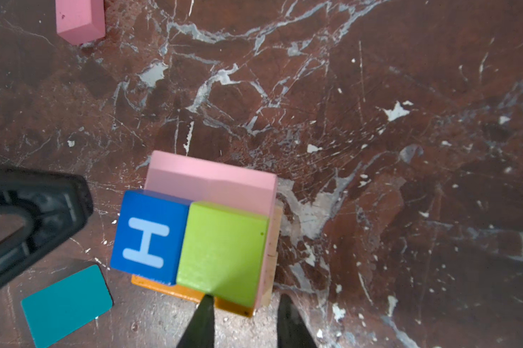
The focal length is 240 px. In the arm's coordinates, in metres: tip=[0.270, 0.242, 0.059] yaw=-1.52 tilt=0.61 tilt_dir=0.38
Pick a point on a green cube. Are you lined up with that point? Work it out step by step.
Green cube: pixel (223, 248)
Spot straight below the gripper: (241, 304)
Error right in the picture ≈ -0.005 m
Error up in the picture ≈ 0.021 m
Picture right, in the arm's axes = (cos(yaw), sin(yaw)) = (cos(-1.52), sin(-1.52)) = (0.051, -0.999)
Picture up, in the arm's axes = (-sin(yaw), cos(yaw)) = (0.999, 0.051)
Move = error right × picture right + error up × picture up = -0.005 × (0.051, -0.999) + 0.021 × (0.999, 0.051) = (0.021, 0.006) m
Target = tip + move = (0.270, 0.242) + (0.021, 0.006) = (0.291, 0.248) m
Length of the move = √(0.021² + 0.006²) = 0.022 m
Lined up (within 0.02 m)? 0.022 ≥ 0.02, so no
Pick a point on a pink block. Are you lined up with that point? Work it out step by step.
Pink block: pixel (213, 178)
Spot straight below the gripper: (241, 304)
Error right in the picture ≈ -0.015 m
Error up in the picture ≈ 0.047 m
Picture right, in the arm's axes = (cos(yaw), sin(yaw)) = (cos(-1.52), sin(-1.52)) = (0.051, -0.999)
Picture up, in the arm's axes = (-sin(yaw), cos(yaw)) = (0.999, 0.051)
Move = error right × picture right + error up × picture up = -0.015 × (0.051, -0.999) + 0.047 × (0.999, 0.051) = (0.046, 0.017) m
Target = tip + move = (0.270, 0.242) + (0.046, 0.017) = (0.316, 0.259) m
Length of the move = √(0.046² + 0.017²) = 0.049 m
Lined up (within 0.02 m)? 0.049 ≥ 0.02, so no
